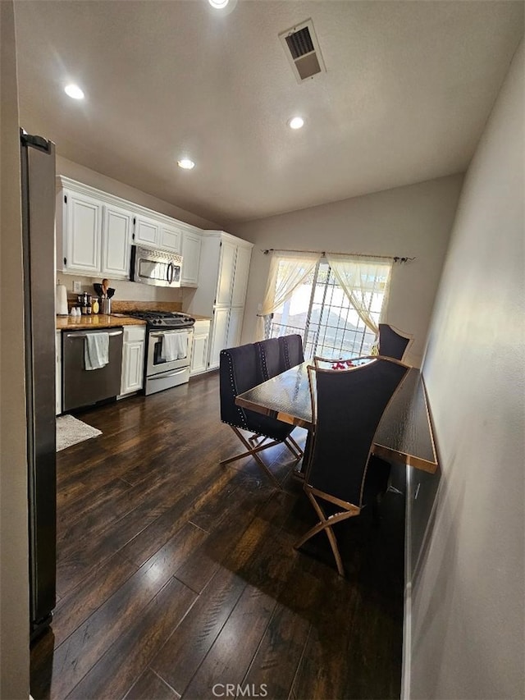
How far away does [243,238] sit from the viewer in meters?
4.99

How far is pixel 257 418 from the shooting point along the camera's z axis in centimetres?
217

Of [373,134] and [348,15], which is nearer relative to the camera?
[348,15]

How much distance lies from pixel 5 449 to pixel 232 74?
2.46 meters

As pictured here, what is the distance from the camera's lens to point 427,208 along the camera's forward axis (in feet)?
11.9

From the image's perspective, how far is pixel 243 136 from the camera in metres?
2.54

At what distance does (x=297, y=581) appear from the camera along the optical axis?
1461 millimetres

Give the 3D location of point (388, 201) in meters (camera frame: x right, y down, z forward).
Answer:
(1.74, -2.05, 3.85)

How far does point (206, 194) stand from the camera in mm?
3756

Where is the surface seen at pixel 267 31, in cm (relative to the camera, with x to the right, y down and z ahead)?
(3, -184, 162)

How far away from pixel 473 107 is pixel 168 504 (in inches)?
148

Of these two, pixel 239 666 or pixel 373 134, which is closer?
pixel 239 666

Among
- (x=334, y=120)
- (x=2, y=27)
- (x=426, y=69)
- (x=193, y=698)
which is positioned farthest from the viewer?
(x=334, y=120)

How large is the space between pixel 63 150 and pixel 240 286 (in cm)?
279

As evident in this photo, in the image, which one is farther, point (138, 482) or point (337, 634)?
point (138, 482)

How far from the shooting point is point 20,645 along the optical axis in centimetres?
80

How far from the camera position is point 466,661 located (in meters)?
0.66

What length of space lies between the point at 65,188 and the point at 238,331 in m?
3.17

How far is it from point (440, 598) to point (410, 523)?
100 cm

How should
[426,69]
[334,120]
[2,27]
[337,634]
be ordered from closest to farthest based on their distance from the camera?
[2,27], [337,634], [426,69], [334,120]

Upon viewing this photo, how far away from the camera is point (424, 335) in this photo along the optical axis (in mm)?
3863

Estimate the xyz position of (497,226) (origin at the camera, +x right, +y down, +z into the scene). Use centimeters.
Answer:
(119, -63, 141)

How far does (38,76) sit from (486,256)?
3076mm
